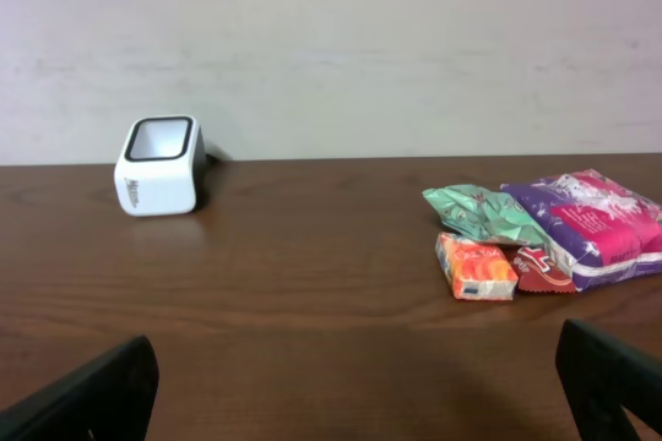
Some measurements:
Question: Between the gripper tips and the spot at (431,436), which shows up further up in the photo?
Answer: The gripper tips

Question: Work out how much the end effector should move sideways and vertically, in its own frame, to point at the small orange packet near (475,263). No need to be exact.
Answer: 11 centimeters right / 11 centimeters down

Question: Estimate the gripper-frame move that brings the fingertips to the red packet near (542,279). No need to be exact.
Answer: 17 centimeters right / 12 centimeters down / 22 centimeters forward

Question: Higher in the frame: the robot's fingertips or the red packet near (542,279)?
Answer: The red packet near (542,279)

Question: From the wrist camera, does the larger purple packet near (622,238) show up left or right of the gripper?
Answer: Right

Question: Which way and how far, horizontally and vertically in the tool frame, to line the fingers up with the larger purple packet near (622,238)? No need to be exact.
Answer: 23 centimeters right / 8 centimeters down

